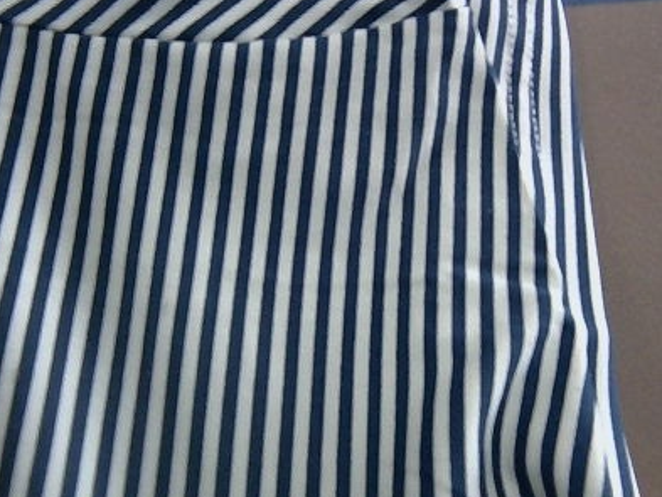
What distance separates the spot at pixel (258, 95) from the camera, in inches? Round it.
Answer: Depth: 8 inches.
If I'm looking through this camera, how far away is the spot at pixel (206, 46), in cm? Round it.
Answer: 20 centimetres.
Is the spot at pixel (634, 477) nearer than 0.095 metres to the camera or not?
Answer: No
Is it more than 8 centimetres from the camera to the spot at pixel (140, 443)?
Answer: Yes
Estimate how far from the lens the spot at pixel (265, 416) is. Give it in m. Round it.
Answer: It's about 0.17 metres away.
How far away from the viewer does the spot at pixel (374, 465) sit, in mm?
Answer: Estimated at 170 millimetres.
